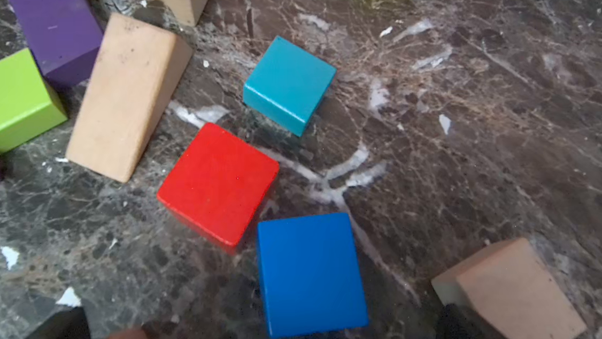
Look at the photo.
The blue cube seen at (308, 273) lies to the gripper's right.
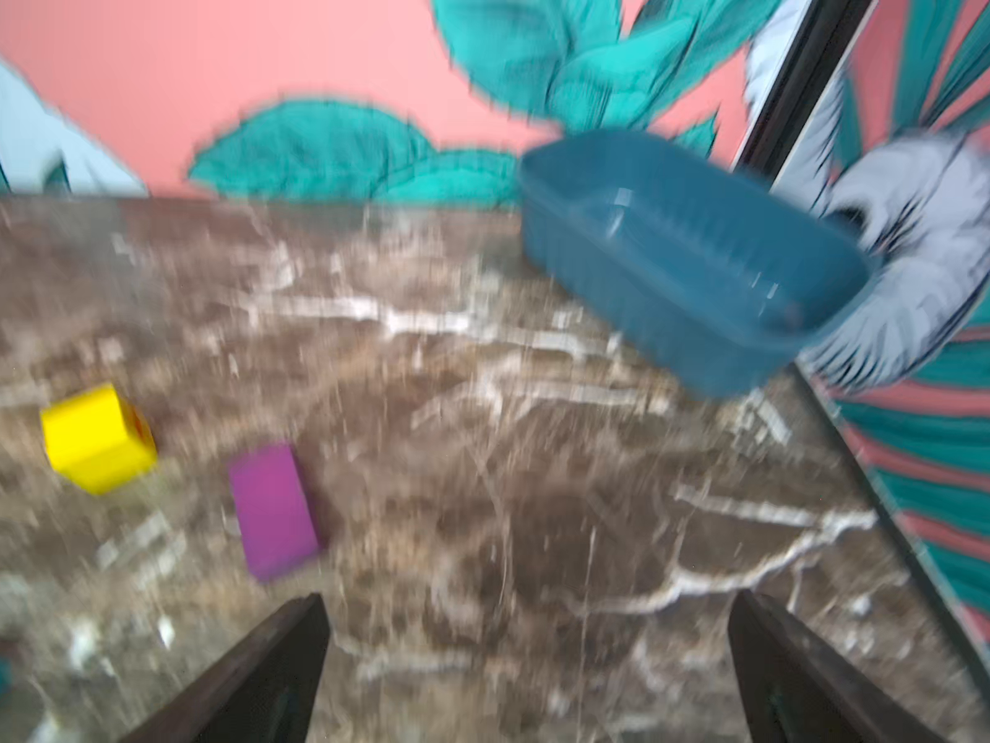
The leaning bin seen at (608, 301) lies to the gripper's right.
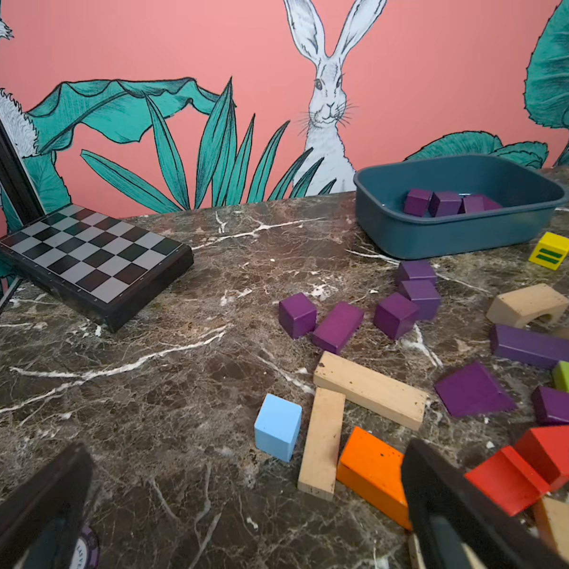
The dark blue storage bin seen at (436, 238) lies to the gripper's right.
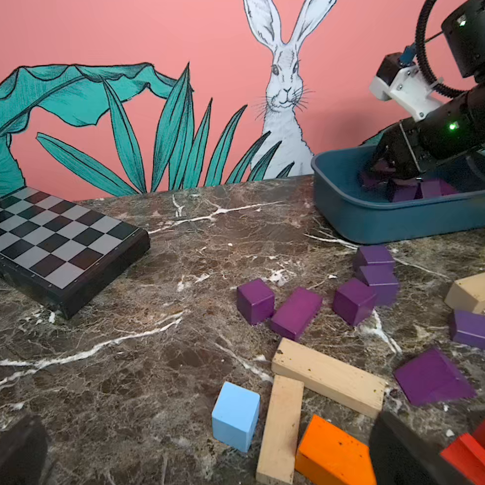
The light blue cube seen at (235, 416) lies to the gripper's right.
